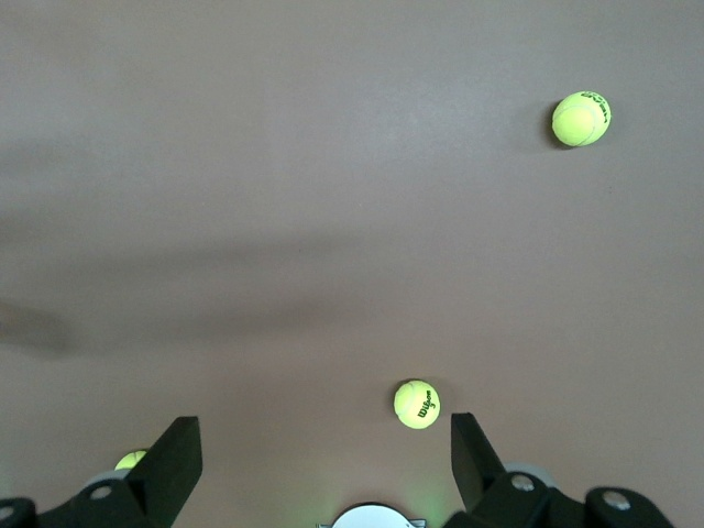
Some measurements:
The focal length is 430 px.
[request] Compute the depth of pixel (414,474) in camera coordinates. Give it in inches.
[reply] ~28.0 in
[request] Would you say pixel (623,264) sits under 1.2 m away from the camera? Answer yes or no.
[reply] yes
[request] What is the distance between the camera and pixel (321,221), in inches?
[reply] ~24.3 in
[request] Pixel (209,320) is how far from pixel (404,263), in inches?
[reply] ~12.3 in
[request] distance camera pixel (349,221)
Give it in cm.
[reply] ~61.8 cm
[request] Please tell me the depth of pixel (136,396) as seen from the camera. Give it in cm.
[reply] ~68.9 cm
